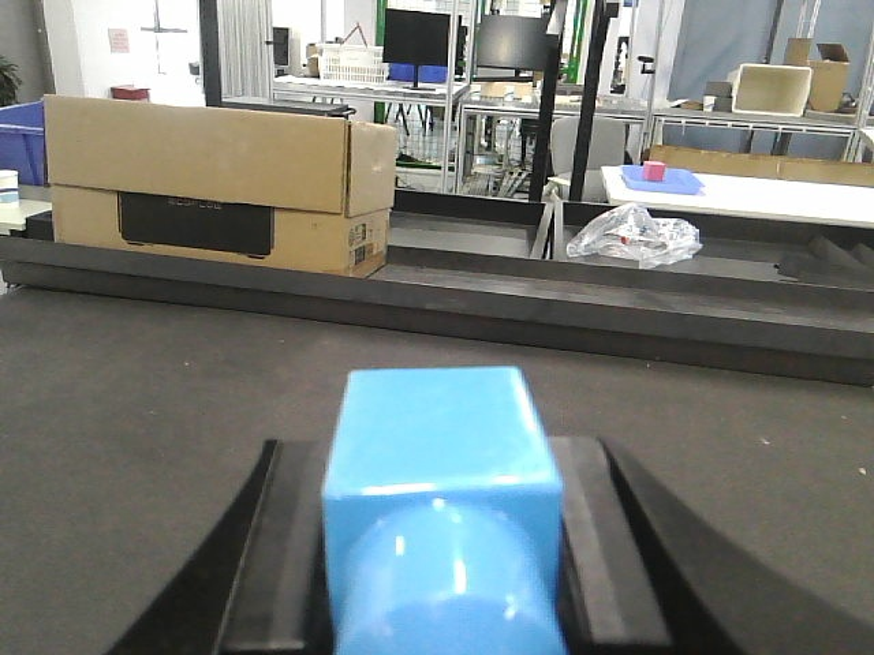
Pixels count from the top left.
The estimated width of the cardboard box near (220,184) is 21.3 centimetres.
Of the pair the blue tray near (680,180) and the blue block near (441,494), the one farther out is the blue tray.
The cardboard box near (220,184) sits 95.6 centimetres from the camera.
